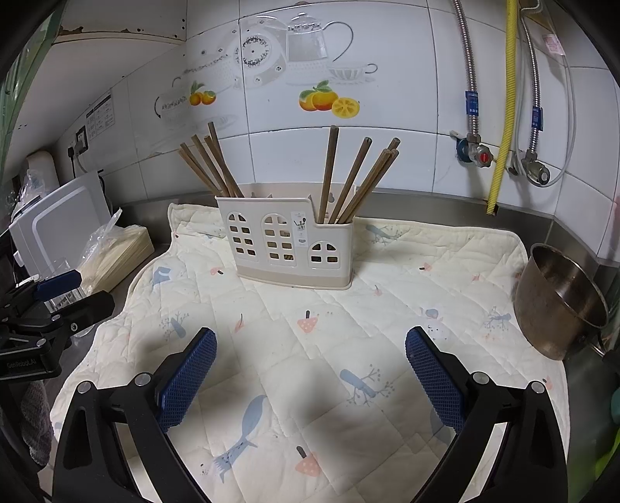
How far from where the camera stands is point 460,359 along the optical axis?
0.227m

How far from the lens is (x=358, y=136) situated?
35.2cm

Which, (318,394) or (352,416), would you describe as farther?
(318,394)

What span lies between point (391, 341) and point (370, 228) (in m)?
0.207

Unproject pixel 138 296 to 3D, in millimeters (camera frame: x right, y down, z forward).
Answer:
(-311, 60, 351)

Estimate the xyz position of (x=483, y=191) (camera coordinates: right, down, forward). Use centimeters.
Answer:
(32.3, -13.4, 34.4)

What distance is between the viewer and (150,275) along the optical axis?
1.282ft

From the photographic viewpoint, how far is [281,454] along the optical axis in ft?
0.543

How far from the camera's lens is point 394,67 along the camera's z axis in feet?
0.877

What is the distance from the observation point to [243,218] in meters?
0.321

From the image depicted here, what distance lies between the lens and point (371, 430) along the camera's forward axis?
17.9 cm

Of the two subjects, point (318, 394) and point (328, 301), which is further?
point (328, 301)

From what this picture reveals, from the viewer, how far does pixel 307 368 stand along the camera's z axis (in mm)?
247

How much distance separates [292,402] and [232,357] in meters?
0.095

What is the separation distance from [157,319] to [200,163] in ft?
1.063

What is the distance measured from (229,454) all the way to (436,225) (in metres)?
0.445

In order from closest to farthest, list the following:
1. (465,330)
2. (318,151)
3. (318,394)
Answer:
(318,394) → (465,330) → (318,151)

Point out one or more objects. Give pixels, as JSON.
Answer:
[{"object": "steel bowl", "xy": [558, 302]}]
